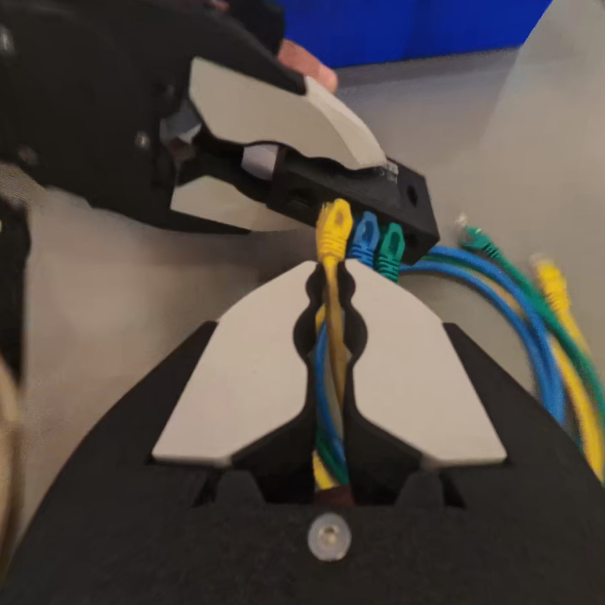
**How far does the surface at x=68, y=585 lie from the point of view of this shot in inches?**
2 in

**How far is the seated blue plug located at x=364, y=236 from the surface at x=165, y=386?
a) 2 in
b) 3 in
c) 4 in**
c)

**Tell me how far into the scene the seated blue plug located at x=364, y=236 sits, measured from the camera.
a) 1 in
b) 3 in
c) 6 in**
c)

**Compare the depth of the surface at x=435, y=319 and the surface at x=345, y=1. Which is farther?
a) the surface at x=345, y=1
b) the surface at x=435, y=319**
a)

